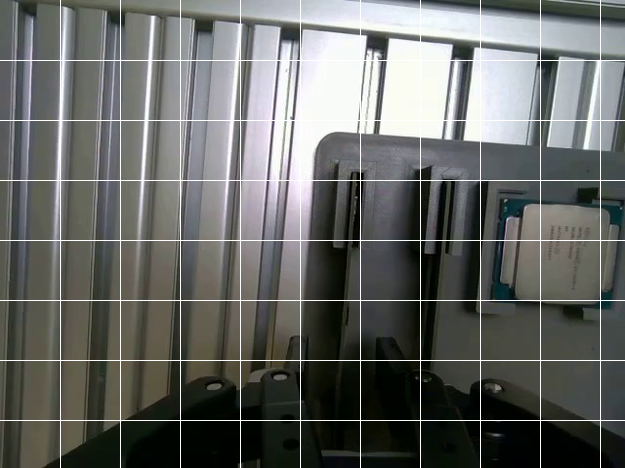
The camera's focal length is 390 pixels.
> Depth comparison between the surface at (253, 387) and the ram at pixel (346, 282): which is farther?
The ram at pixel (346, 282).
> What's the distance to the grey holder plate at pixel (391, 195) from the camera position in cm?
17.3 cm.
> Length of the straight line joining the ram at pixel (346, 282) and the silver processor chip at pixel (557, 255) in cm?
9.1 cm.
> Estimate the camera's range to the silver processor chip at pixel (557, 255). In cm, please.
16.1 cm.
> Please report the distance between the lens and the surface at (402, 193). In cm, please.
17.3 cm.
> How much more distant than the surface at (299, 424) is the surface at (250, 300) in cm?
9.9 cm.
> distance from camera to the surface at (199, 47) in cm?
17.8 cm.
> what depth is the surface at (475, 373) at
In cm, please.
17.8 cm.
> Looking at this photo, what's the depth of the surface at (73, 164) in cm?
17.9 cm.
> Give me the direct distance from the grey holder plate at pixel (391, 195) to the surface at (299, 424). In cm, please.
11.5 cm.
